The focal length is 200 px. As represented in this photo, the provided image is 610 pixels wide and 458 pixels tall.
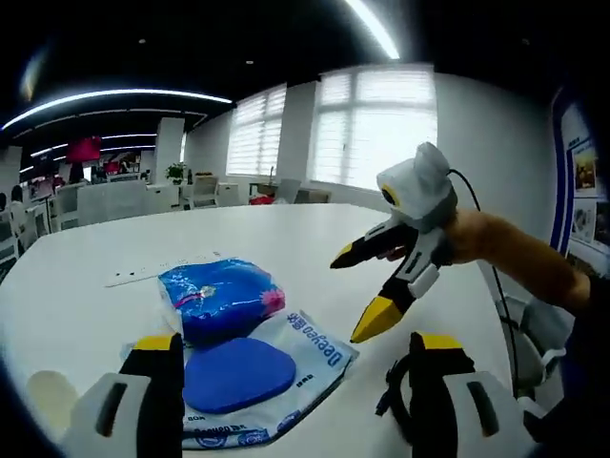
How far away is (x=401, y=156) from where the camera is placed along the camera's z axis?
1871 millimetres

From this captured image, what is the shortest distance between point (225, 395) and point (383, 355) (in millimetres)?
178

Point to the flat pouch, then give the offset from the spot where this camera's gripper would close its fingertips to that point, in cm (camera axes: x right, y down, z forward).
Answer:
(262, 382), offset (-3.2, 7.2, 1.9)

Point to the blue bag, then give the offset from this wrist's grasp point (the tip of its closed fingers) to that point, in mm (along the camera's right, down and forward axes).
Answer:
[219,298], offset (-84, 9, 71)

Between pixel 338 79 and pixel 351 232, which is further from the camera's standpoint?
pixel 338 79

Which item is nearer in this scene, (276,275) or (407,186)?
(407,186)

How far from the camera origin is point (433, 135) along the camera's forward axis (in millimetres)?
1569

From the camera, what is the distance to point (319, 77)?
89.95 inches

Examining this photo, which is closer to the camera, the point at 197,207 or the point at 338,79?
the point at 338,79

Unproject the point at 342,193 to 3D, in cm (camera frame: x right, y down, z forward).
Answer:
(50.7, -59.6, 242.8)

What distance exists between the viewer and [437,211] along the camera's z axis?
16.0 cm

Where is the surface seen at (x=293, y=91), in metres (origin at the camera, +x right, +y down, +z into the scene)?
(-0.140, -2.438, 2.625)

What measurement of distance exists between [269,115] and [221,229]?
3.397 metres

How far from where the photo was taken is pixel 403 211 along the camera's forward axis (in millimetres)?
181

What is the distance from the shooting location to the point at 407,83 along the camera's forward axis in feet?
5.090

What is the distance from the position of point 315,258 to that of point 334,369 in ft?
1.053

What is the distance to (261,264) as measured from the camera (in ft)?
1.328

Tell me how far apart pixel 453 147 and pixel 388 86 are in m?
1.064

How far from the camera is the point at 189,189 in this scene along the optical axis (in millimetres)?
2674
